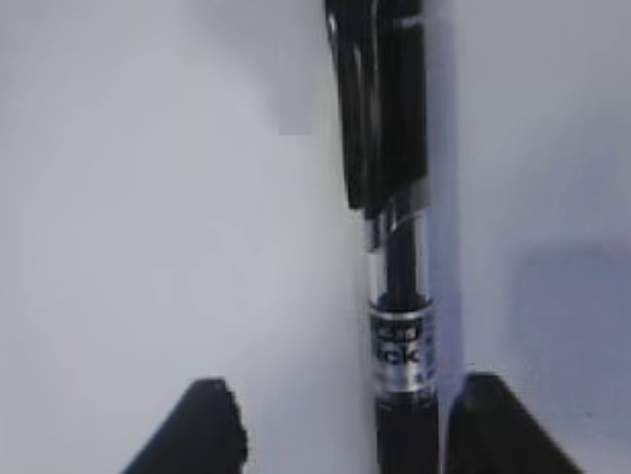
The surface at (527, 150) is how far from the camera? Answer: about 172 mm
What is the depth value of the surface at (472, 37)? Answer: about 166 mm
I want to know how far the pen at (390, 214) is from the surface at (521, 345). Answer: about 39 mm
